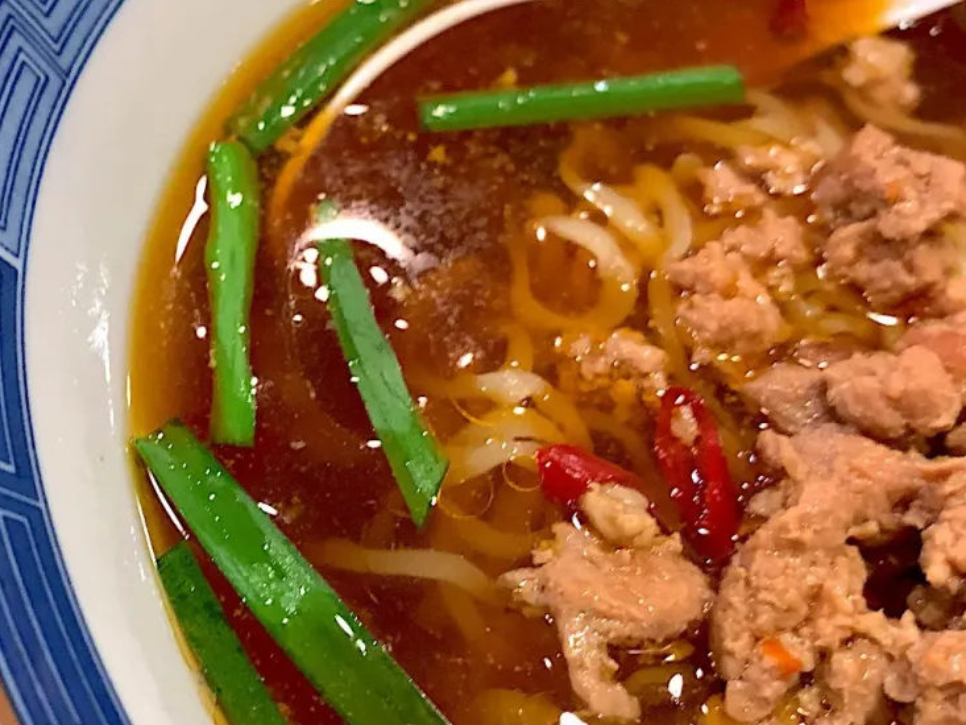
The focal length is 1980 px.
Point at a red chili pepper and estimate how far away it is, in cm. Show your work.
Position in the image: (696, 473)
Edge pixels: (672, 388), (722, 562)
Span in the image = √((722 − 672)² + (562 − 388)²) = 181 px
Real span ≈ 2.6 cm
Depth = focal length × real span / span in the image = 1980 × 2.6 / 181 = 28.4 cm
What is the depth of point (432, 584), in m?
0.274
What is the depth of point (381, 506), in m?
0.278
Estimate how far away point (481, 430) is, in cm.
28.7
